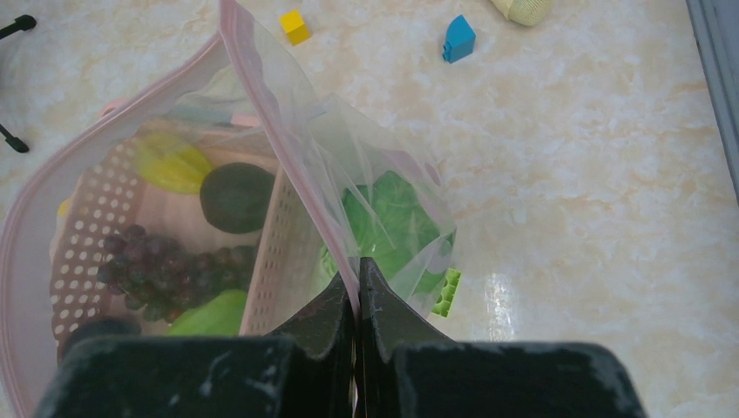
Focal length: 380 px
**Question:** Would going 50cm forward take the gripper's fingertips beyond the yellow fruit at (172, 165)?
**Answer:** Yes

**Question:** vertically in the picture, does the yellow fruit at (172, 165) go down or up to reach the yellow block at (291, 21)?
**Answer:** Up

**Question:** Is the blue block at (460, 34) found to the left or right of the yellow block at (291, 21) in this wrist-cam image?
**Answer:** Right

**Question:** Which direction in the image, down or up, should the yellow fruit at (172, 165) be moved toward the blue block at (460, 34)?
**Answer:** Up

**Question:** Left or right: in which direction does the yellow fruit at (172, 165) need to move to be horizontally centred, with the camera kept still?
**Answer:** Right

